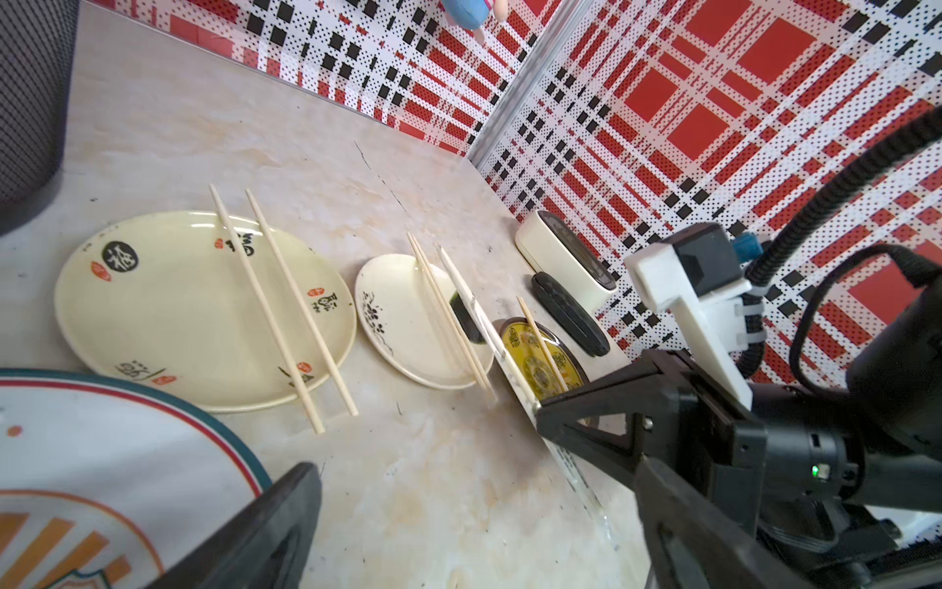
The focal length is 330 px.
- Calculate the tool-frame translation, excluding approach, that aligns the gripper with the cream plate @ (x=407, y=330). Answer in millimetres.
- Go 64 millimetres to the left and 81 millimetres down.
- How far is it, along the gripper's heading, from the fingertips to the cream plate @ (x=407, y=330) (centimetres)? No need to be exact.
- Around 20 centimetres to go.
